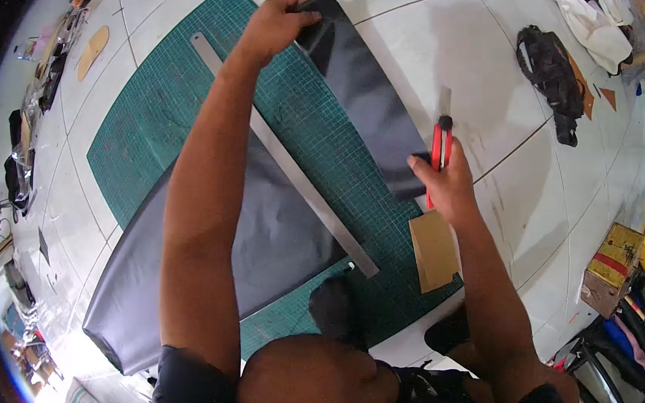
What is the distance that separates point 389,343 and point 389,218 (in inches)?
19.02

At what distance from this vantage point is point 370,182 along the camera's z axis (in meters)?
0.419

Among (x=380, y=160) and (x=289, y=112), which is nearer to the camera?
(x=380, y=160)

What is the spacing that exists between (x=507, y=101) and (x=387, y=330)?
23.83 inches

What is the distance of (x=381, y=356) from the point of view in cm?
65.3

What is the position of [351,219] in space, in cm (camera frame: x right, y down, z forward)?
(5.3, 3.4, 43.4)

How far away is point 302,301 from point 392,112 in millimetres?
407

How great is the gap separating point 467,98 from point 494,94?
0.084 metres

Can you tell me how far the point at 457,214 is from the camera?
27.0cm

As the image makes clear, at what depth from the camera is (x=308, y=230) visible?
43.3 centimetres

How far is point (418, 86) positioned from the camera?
38.2 centimetres

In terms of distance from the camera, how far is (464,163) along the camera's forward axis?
277mm

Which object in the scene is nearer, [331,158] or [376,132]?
[376,132]

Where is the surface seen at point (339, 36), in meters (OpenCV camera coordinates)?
(0.020, -0.235, 0.278)

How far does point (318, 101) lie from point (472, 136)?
0.313 meters

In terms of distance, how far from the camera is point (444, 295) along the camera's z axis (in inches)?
18.83

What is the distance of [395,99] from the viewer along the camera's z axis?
303 mm

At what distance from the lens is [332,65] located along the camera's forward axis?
29.7cm

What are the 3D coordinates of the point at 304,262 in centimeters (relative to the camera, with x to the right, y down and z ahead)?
(-3.7, 11.8, 45.1)

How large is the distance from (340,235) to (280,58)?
1.140 feet
